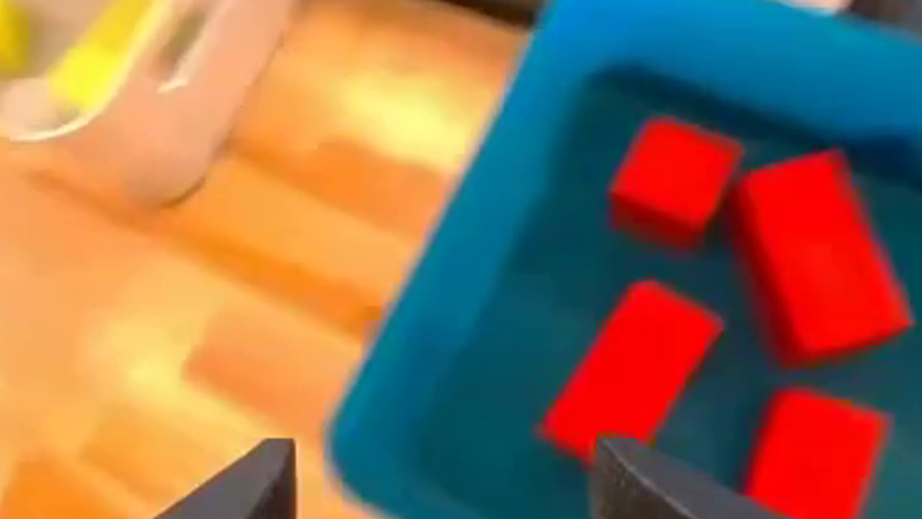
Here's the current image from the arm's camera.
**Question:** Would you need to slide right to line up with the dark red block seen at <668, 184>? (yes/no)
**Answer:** Yes

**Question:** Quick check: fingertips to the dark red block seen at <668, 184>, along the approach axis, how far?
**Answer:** About 0.167 metres

